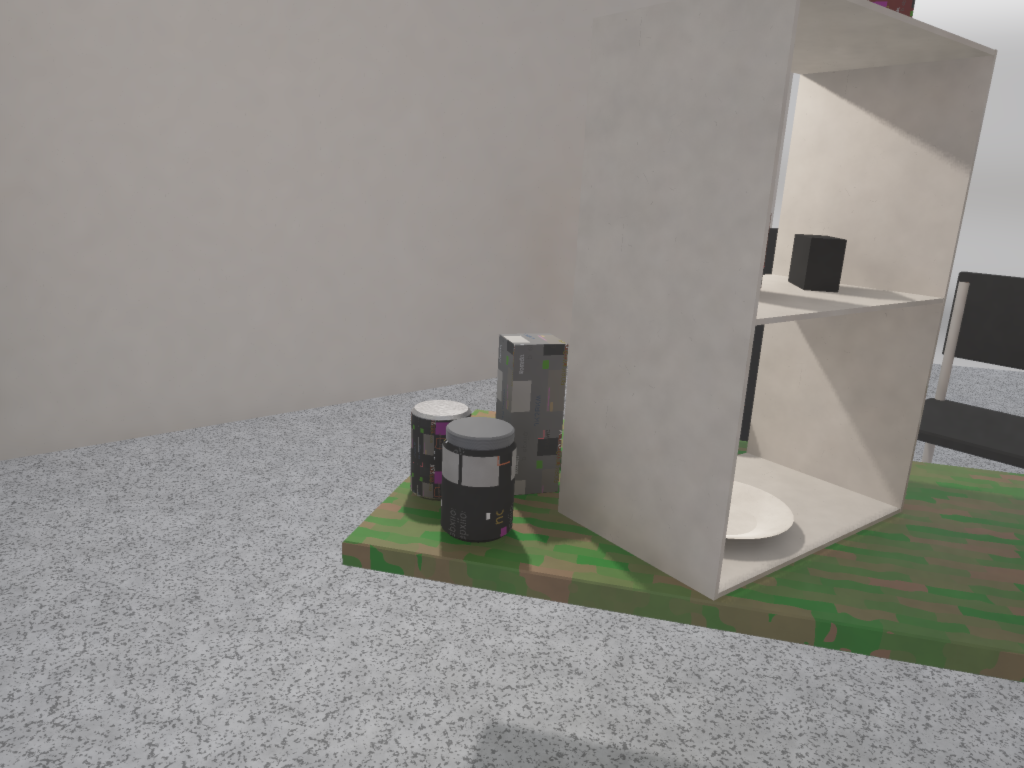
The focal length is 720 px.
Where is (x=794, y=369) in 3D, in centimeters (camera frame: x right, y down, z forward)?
(39.8, -2.0, 101.9)

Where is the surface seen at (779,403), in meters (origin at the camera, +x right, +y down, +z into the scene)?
(0.387, 0.028, 1.045)

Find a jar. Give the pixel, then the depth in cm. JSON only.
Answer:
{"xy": [478, 479], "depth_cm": 76.5}

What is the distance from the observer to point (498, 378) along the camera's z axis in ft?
3.061

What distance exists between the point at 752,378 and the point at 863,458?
2.081 meters

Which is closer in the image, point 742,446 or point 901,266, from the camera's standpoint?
point 901,266

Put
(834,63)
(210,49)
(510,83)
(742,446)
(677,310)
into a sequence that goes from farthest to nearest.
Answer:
1. (510,83)
2. (210,49)
3. (742,446)
4. (834,63)
5. (677,310)

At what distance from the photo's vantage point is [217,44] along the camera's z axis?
271.5 centimetres

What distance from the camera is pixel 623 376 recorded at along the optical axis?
0.761 m

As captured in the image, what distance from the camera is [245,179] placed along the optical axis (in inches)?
113.94

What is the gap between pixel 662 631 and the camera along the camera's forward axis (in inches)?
69.19

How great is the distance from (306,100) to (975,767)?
3.031m

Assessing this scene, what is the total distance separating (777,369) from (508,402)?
416mm

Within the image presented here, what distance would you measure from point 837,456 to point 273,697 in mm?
1177

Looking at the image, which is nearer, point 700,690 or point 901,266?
point 901,266

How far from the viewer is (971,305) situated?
2.125m

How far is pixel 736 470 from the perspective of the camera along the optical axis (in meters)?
1.025

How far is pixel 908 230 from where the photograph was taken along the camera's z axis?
34.46 inches
